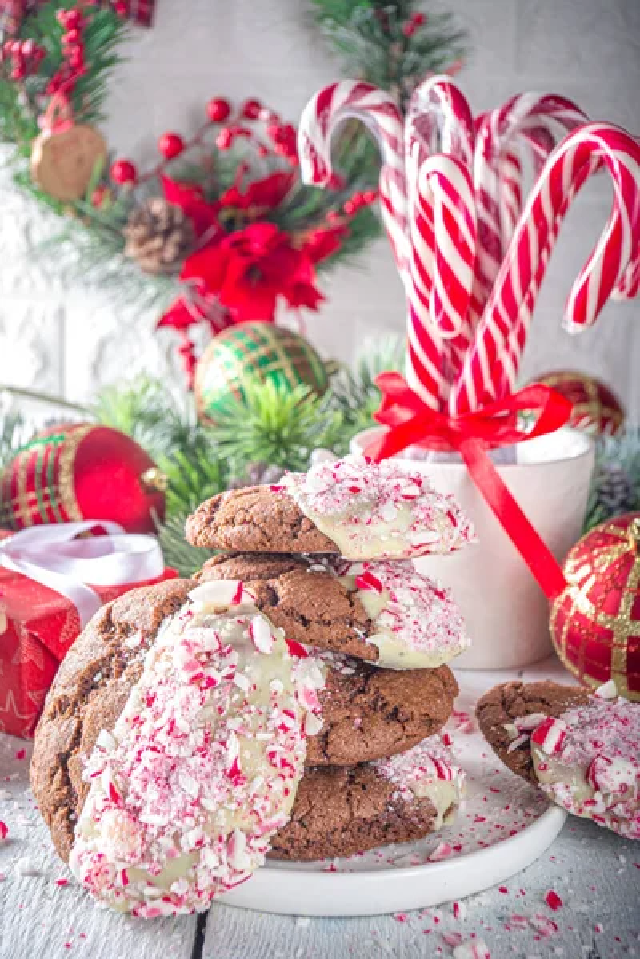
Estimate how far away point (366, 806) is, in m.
0.309
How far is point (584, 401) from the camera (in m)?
0.612
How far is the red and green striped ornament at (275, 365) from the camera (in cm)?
54.4
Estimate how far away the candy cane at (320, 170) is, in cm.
43.7
